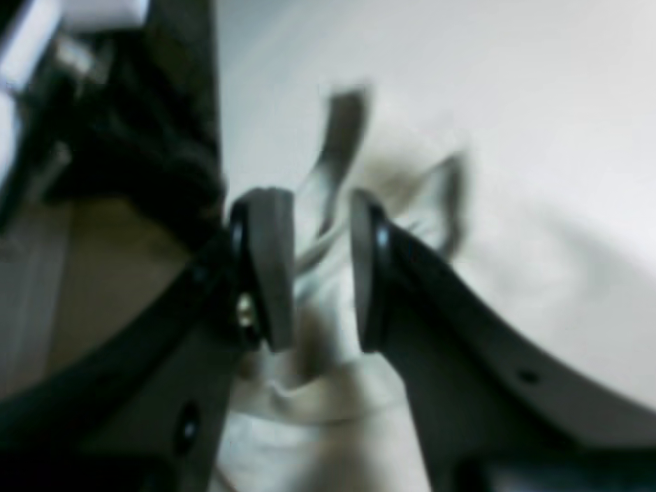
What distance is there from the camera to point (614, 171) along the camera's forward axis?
17.2 centimetres

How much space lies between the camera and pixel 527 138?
19.1 centimetres

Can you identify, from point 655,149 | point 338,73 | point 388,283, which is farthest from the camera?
point 338,73

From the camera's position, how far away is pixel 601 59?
0.624 ft

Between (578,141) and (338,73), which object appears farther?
(338,73)

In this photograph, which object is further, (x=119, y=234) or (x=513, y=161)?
(x=119, y=234)

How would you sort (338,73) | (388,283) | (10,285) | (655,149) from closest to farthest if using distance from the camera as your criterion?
(388,283)
(655,149)
(338,73)
(10,285)

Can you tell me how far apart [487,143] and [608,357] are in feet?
0.362

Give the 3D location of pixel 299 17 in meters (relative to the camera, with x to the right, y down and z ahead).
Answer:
(-0.021, -0.166, 0.276)

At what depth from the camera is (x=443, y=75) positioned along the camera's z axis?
0.219 meters

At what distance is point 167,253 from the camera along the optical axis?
118.5 centimetres

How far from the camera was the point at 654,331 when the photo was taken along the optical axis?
0.492 feet

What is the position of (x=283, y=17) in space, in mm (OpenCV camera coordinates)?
(-33, -168, 281)

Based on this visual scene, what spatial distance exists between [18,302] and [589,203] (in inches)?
61.97

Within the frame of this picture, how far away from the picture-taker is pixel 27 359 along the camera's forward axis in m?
1.153

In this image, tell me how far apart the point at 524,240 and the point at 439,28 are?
0.141 meters

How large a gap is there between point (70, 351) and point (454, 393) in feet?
4.669

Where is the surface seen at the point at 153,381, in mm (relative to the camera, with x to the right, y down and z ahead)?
(-26, 20, 56)

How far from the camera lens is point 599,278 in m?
0.162

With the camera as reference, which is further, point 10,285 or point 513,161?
point 10,285

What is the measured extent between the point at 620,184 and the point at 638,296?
50mm

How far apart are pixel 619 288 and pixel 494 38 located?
0.485 ft

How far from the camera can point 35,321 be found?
3.942ft
